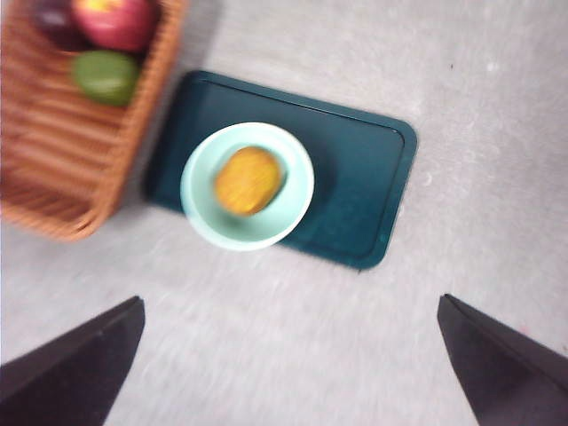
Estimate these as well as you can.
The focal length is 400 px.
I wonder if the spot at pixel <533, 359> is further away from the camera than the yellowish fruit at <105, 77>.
No

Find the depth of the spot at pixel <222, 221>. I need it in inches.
15.4 inches

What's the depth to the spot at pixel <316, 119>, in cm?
43.1 centimetres

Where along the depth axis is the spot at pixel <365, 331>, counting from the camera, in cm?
39.0 centimetres

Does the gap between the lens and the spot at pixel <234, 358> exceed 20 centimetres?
Yes

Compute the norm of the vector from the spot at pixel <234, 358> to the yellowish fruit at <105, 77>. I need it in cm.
30.9 centimetres

